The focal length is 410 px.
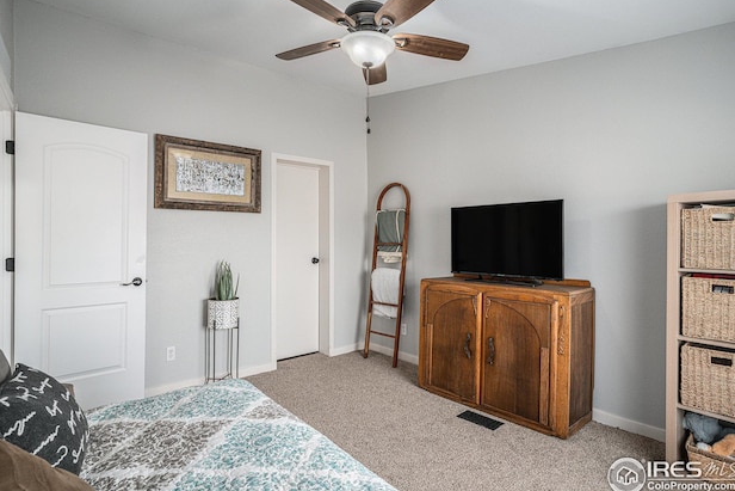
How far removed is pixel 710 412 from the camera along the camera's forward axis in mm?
2096

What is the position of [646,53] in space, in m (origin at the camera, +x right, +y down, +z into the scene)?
(1.81, -1.25, 2.68)

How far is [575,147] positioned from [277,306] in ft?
9.73

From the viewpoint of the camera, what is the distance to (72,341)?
8.91ft

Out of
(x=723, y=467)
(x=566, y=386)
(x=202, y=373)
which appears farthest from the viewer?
(x=202, y=373)

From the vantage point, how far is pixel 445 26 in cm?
274

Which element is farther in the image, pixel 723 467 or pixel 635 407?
pixel 635 407

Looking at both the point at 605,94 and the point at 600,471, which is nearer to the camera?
the point at 600,471

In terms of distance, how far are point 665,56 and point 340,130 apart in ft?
9.09

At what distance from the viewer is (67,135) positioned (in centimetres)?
270

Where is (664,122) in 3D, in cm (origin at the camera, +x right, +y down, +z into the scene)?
(188, -78, 261)

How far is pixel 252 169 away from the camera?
365cm

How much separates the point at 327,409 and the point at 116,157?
2314 millimetres

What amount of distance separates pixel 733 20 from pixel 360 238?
3296mm

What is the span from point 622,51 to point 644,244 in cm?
130

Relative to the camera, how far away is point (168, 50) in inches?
127

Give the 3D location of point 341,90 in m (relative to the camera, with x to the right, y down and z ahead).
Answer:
(-0.26, -1.59, 4.26)

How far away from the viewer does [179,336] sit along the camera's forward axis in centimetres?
329

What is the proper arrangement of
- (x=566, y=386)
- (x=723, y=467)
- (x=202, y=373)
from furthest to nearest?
(x=202, y=373) → (x=566, y=386) → (x=723, y=467)

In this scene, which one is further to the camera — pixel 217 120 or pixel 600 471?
pixel 217 120

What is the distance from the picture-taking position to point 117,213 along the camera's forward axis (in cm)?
289

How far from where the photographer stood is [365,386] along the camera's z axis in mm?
3459

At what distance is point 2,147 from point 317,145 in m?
2.40
